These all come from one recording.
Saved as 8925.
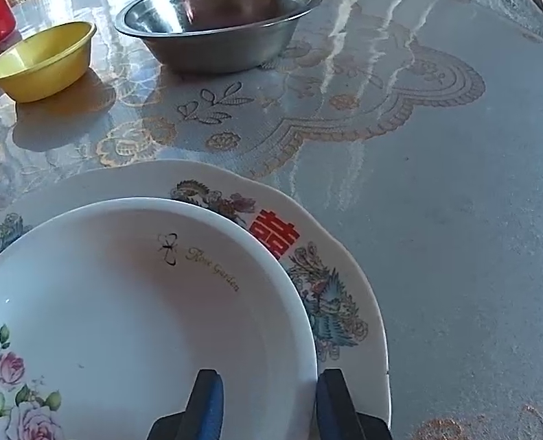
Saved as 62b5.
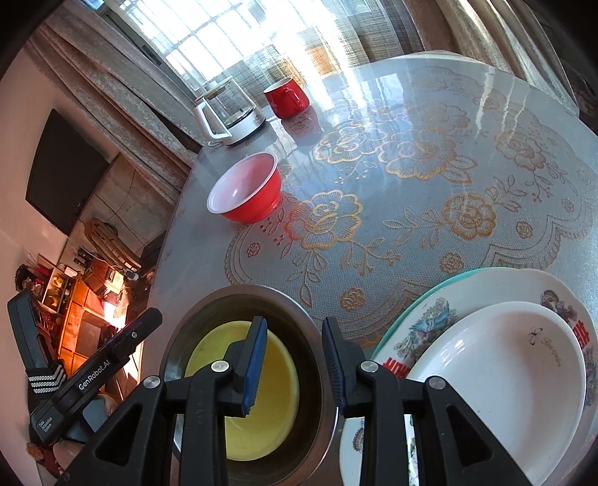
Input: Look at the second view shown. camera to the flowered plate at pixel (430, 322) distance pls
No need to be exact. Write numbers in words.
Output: One hundred seventeen millimetres
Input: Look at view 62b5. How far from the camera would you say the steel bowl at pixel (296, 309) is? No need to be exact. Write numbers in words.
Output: One hundred forty-nine millimetres
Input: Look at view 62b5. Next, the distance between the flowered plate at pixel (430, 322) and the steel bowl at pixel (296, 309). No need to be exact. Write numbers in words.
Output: Eighty-seven millimetres
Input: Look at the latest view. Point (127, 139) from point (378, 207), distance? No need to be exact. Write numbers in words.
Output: One thousand one hundred fifty-one millimetres
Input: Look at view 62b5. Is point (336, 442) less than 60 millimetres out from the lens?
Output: No
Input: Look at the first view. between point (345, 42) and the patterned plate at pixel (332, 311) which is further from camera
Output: Point (345, 42)
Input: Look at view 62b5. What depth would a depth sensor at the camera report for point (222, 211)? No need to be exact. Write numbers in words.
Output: Two hundred sixty-four millimetres
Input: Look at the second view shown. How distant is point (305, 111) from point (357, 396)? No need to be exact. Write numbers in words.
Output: Five hundred fifty-one millimetres
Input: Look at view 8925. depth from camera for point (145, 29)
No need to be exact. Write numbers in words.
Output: Three hundred thirty-three millimetres
